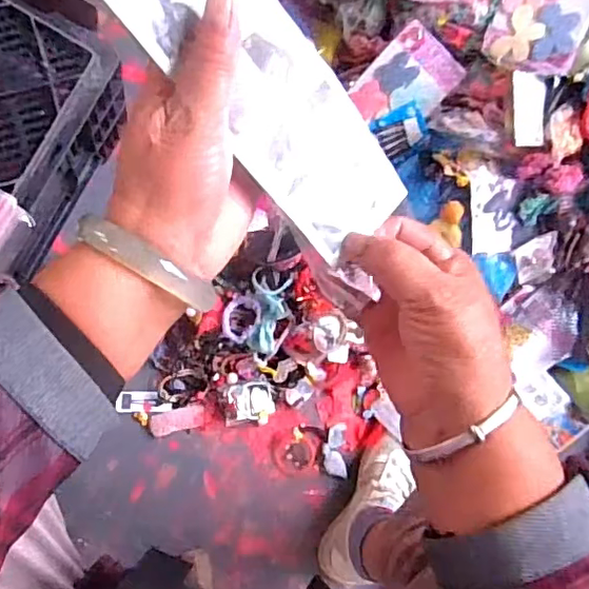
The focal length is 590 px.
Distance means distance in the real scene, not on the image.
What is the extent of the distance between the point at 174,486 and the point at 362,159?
588mm

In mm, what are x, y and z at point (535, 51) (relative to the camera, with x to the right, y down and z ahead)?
(265, -273, 740)

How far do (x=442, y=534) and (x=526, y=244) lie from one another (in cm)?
56.2

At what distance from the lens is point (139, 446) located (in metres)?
0.745

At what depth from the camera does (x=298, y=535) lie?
775 millimetres

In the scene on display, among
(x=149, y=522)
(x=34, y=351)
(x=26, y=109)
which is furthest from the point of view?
(x=149, y=522)

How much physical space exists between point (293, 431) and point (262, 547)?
164mm

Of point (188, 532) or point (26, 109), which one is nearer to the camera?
point (26, 109)

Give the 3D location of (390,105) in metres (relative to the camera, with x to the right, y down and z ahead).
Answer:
(0.111, -0.234, 0.786)

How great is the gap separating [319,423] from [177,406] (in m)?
0.194

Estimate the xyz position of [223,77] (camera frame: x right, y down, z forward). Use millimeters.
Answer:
(-33, -92, 257)

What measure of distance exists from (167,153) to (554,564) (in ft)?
0.834

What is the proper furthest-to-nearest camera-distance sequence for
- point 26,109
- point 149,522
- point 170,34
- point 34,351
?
point 149,522 > point 26,109 > point 170,34 > point 34,351

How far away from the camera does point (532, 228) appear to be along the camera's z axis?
0.804m

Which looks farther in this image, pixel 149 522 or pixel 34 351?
pixel 149 522

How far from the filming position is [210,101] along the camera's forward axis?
254 mm

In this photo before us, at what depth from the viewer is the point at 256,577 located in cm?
76.6

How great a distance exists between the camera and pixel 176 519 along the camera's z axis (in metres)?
0.752

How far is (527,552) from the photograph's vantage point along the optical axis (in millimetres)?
285

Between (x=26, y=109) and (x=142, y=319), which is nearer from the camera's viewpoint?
(x=142, y=319)

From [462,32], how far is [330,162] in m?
0.546

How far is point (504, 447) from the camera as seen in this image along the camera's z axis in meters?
0.290

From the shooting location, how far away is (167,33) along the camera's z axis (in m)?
0.259
